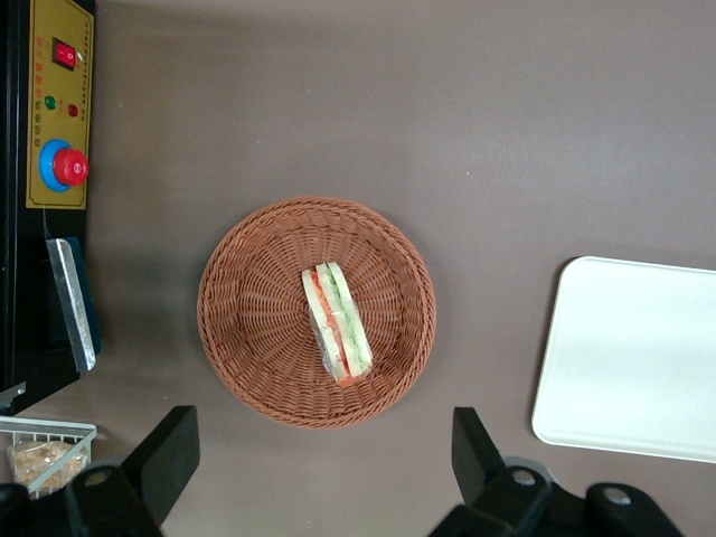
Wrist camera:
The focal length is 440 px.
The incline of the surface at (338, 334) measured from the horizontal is 43°.
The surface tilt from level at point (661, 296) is 1°.
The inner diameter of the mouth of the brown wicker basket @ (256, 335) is 272 millimetres.
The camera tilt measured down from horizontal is 81°.
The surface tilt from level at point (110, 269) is 0°.
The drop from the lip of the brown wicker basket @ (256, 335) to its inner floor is 44 millimetres.
